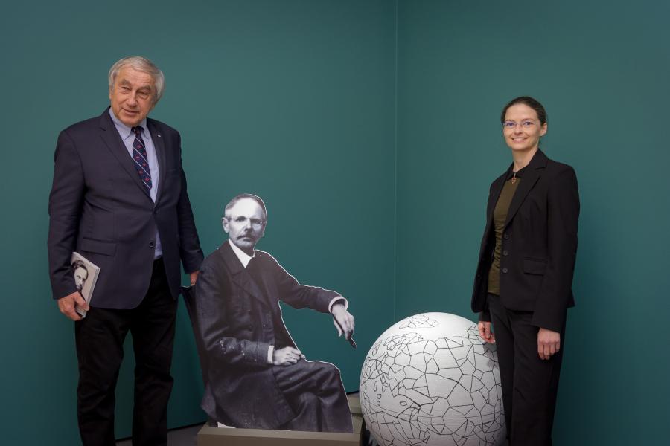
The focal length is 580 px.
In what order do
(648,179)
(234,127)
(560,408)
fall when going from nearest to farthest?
(648,179)
(560,408)
(234,127)

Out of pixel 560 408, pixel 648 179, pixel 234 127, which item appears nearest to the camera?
pixel 648 179

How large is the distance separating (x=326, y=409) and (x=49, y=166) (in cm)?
167

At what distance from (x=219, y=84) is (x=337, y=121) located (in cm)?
69

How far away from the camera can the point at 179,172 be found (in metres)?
2.47

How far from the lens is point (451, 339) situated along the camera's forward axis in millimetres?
2207

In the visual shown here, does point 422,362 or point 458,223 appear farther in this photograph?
point 458,223

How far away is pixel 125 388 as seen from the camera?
280 cm

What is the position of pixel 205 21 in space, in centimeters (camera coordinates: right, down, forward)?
(-65, -102, 292)

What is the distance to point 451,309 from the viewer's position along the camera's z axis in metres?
3.11

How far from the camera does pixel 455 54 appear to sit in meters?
3.04

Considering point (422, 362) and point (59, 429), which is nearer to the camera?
point (422, 362)

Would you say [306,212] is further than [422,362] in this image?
Yes

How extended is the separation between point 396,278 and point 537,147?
1.52 m

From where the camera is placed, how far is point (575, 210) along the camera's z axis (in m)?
1.95

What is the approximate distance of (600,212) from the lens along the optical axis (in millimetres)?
2293

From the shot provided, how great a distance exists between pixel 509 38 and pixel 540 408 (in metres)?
1.68

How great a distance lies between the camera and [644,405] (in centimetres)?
215

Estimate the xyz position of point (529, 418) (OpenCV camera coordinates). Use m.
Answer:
(0.67, 0.67, 1.99)

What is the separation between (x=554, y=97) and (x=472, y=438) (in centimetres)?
143

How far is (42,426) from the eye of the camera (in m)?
2.66

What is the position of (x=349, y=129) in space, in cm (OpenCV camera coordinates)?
(8, -53, 329)

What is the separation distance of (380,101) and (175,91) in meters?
1.18
